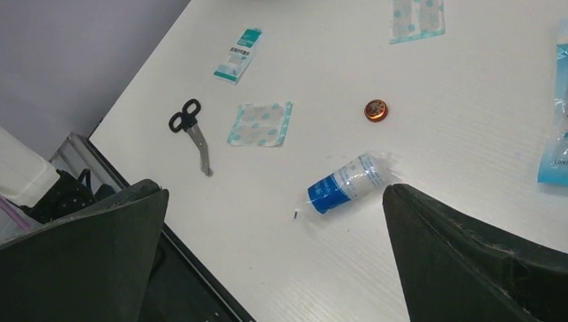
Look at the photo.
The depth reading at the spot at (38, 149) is 0.709 metres.
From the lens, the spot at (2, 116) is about 0.641 metres away.
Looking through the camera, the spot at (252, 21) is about 0.606 metres away.
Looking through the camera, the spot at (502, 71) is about 0.387 metres away.
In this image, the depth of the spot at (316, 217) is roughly 0.427 metres.
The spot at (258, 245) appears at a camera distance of 0.449 metres.
